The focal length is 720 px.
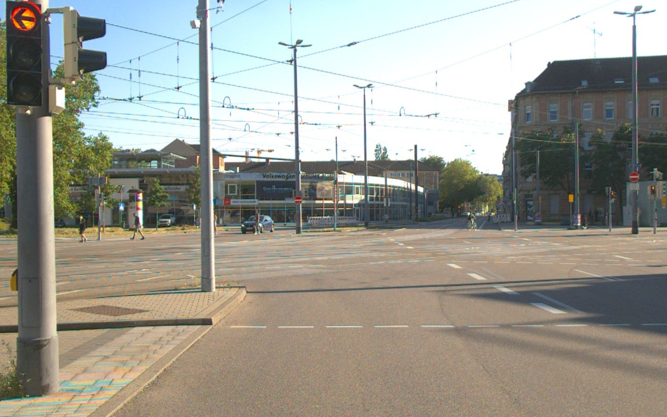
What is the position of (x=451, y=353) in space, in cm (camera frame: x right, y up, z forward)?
(136, -159, 830)

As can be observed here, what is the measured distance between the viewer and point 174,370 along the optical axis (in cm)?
730

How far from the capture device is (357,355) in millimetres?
8148

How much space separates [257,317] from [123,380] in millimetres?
4575

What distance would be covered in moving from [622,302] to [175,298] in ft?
27.0

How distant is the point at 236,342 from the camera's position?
8783mm

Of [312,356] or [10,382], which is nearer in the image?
[10,382]

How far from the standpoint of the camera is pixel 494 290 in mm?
15738

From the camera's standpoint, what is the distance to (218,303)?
38.9ft

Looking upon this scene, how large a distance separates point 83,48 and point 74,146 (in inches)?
2736

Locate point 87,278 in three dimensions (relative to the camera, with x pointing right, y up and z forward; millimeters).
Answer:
(-6167, -1669, 18229)

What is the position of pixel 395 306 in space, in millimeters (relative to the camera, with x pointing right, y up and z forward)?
(1077, -1637, 12649)

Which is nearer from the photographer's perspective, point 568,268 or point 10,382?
point 10,382

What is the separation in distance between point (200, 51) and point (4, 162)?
55.4m

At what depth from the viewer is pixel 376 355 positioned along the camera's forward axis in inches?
323

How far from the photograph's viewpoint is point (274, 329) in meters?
10.0

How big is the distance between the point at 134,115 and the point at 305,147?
901 inches

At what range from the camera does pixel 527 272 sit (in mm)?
19668

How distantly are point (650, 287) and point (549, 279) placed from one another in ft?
7.90

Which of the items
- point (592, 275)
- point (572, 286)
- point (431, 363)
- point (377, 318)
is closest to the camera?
point (431, 363)

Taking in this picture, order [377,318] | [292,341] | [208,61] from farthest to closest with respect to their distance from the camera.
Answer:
[208,61]
[377,318]
[292,341]

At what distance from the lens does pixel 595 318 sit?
450 inches

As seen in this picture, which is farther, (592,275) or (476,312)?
(592,275)
